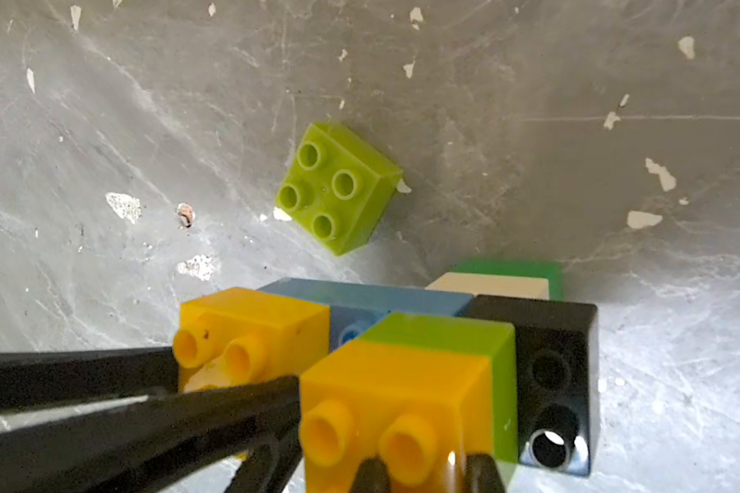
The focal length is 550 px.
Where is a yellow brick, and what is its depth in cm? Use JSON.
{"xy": [248, 338], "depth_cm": 12.5}
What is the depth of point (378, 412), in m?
0.089
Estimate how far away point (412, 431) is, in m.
0.084
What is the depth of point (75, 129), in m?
0.234
